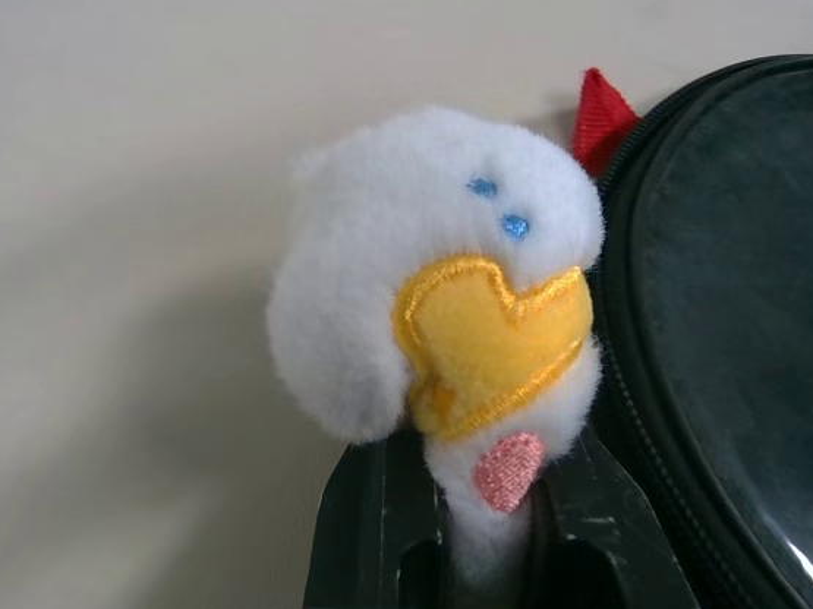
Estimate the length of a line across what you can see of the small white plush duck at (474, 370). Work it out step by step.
Physical size ≈ 4.1 cm
Edge pixels: (268, 326), (593, 396)
Apparent size = √((593 − 268)² + (396 − 326)²) = 332 px
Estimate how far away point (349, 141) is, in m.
0.071
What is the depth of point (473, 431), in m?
0.064
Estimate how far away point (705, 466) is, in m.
0.088
